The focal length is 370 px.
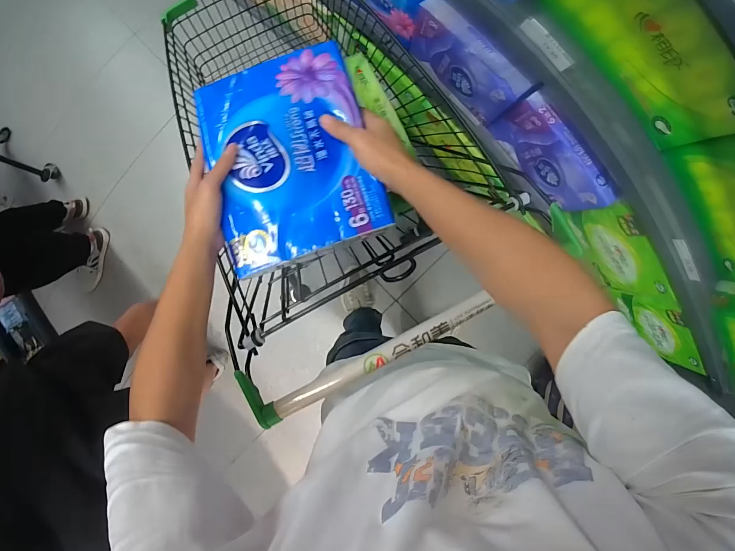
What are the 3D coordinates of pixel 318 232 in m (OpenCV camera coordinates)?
(-0.056, -0.049, 0.418)

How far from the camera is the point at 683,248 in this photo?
0.484 m

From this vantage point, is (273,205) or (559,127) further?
(559,127)

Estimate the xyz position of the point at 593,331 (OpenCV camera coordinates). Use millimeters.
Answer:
(161, 37, 226)

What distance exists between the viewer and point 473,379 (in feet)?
1.195

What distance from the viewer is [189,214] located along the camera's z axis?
383mm

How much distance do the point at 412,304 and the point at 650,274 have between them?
865 mm

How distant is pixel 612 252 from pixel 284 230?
72.2cm

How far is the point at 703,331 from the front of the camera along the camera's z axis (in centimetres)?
52.3

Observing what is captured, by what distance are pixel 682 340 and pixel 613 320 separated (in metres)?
0.724

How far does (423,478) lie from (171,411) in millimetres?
245

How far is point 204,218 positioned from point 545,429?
403 millimetres

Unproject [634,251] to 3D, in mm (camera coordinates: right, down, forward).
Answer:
(563, -67, 637)

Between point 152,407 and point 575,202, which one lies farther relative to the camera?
point 575,202

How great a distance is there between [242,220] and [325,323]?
940 mm

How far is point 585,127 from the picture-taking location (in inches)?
20.86

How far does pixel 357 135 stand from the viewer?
39.2 cm

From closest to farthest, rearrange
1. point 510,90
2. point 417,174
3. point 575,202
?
point 417,174 → point 510,90 → point 575,202

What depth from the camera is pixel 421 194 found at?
1.191 ft

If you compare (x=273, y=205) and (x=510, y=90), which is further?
(x=510, y=90)

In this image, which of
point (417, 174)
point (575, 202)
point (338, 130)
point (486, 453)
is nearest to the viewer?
point (486, 453)

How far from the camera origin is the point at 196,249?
0.364 metres

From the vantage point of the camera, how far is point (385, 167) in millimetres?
383
